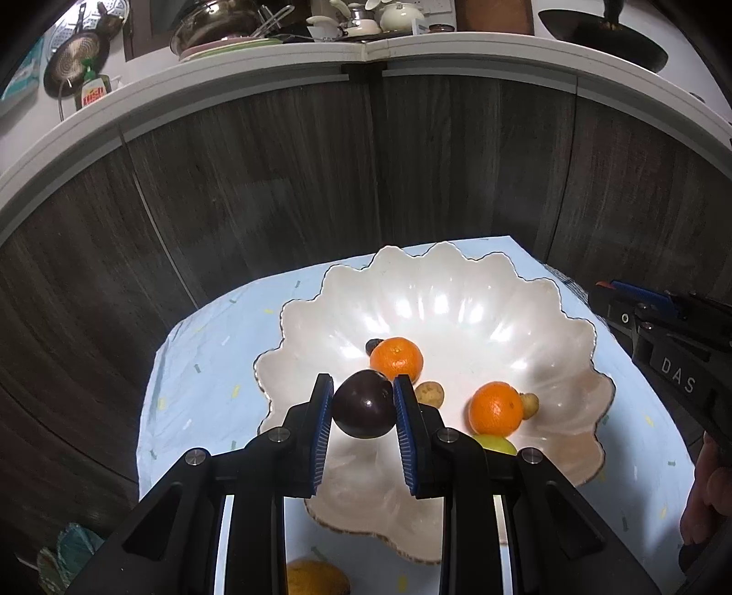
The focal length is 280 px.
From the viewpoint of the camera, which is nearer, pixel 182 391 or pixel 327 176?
pixel 182 391

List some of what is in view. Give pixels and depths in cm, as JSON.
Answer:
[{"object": "pearly white bowl", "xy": [458, 293], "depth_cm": 28.7}, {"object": "pale blue cloth", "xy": [206, 366], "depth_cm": 28.0}, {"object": "dark purple fruit", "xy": [364, 405], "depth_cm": 10.4}]

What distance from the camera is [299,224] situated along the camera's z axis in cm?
48.5

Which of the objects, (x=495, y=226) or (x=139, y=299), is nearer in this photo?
(x=139, y=299)

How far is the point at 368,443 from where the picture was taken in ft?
0.686

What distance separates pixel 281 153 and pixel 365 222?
0.269 meters

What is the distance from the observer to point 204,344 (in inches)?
11.94

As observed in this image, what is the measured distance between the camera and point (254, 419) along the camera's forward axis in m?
0.234

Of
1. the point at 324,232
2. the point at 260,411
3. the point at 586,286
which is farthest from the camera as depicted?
the point at 324,232

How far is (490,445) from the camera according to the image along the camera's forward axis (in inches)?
6.09

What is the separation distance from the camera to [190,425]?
226 mm

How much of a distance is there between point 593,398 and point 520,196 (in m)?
0.342

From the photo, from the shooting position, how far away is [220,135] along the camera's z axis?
0.301 m

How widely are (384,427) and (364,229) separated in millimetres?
569

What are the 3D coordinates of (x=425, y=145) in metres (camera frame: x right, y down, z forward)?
(0.113, -0.301, 0.440)

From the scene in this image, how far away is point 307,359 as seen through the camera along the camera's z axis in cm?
24.3

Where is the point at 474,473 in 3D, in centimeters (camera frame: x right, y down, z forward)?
(2.8, 4.1, 5.8)

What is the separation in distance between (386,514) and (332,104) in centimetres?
56.6
